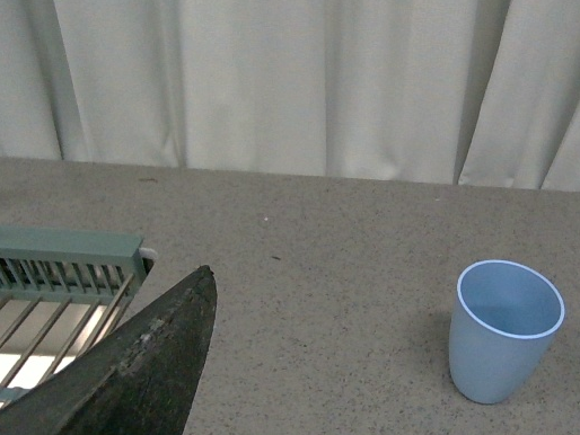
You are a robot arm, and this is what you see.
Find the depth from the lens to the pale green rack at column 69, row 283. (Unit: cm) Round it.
About 50 cm.

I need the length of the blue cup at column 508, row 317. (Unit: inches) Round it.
5 in.

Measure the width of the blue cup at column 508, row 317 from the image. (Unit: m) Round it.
My estimate is 0.07 m.

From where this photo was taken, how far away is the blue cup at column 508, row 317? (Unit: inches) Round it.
15 in.

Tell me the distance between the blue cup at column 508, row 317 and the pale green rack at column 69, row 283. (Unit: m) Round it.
Roughly 0.47 m in a straight line.

